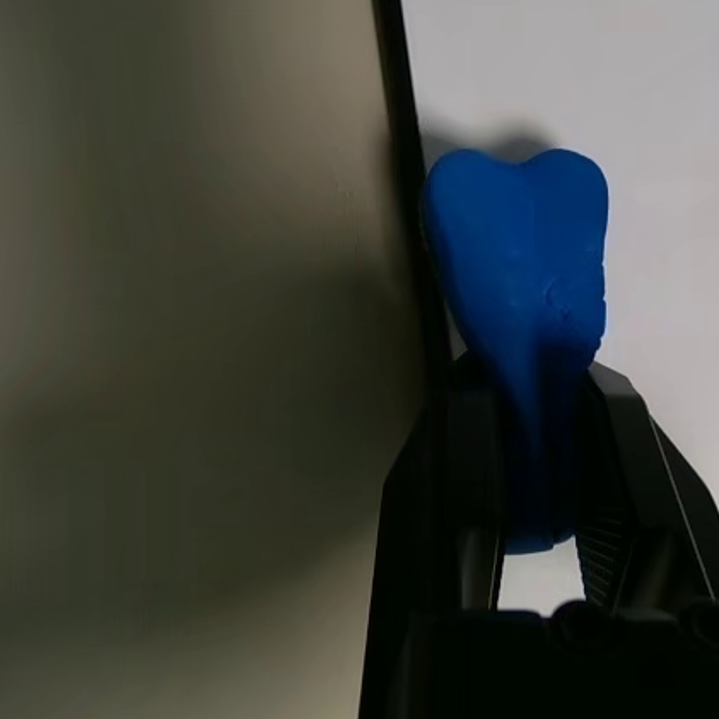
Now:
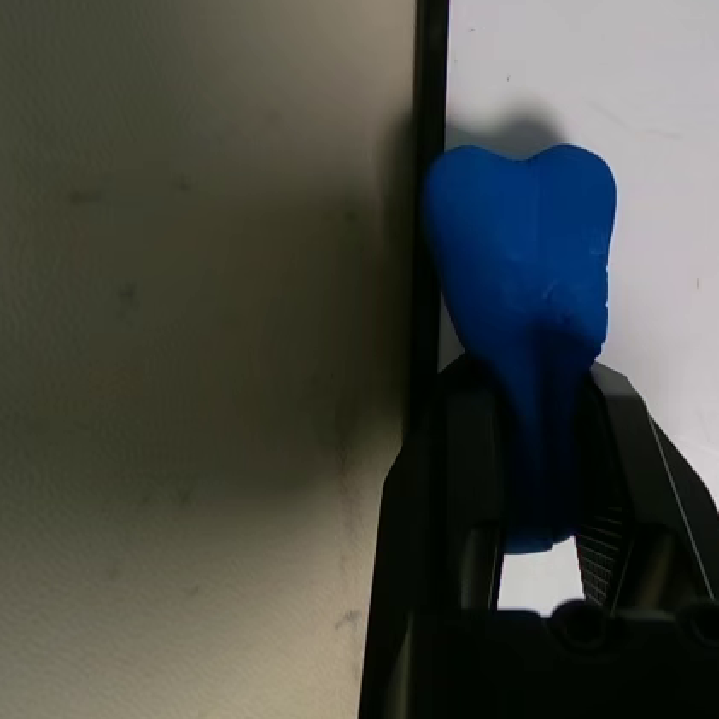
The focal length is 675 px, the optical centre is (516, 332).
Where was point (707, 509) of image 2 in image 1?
on the gripper
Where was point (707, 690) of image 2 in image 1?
on the gripper
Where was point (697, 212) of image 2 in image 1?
out of view
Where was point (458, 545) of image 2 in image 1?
on the gripper
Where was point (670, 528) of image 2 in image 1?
on the gripper
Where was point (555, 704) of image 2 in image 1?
on the gripper
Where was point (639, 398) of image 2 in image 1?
on the gripper
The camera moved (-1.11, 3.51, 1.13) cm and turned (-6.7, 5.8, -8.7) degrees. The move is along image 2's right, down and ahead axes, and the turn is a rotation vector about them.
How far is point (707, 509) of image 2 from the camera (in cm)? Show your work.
Match in image 1: it moves with the camera, so can't triangulate
Estimated depth ≈ 9.1 cm
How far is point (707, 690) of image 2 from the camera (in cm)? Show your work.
Match in image 1: it moves with the camera, so can't triangulate
Estimated depth ≈ 5.8 cm
